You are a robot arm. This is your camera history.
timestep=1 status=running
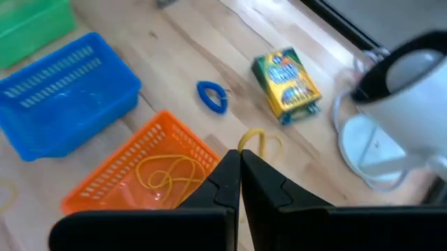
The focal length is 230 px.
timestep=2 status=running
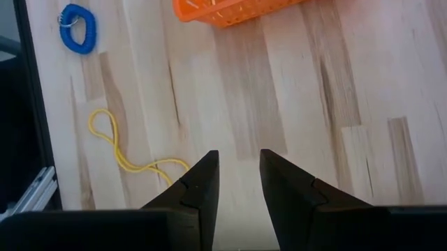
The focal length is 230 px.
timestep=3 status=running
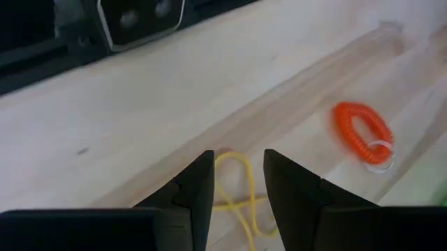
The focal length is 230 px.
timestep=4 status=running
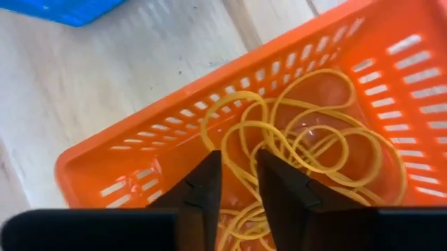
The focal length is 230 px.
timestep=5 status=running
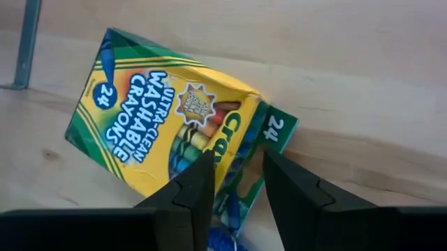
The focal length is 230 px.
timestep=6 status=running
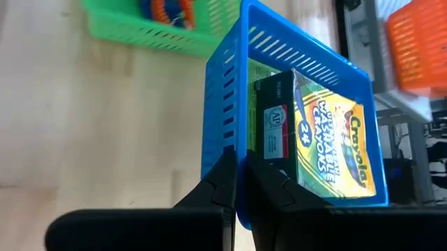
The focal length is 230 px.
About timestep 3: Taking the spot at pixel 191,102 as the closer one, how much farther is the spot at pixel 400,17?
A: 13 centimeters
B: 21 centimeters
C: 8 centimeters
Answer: C
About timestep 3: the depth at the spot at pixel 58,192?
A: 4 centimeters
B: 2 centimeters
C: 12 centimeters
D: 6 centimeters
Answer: C
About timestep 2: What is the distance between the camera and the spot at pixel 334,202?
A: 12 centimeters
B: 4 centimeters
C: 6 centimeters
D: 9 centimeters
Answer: C
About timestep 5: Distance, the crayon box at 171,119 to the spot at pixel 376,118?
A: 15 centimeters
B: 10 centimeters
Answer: B
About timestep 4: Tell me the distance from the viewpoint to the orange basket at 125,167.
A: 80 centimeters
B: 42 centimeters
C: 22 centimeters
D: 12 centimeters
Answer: D
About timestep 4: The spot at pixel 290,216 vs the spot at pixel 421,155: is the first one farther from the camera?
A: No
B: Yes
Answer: A
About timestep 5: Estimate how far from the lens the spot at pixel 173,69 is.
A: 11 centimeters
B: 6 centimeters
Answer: A
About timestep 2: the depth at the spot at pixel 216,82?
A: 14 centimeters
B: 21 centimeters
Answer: B
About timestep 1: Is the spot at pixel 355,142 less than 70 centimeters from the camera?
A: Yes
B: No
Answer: A
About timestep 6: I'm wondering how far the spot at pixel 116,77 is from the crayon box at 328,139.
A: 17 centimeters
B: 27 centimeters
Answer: A
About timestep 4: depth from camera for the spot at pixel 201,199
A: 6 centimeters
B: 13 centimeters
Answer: A
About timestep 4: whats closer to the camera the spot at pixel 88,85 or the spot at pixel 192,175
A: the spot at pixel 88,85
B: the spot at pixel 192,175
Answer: B
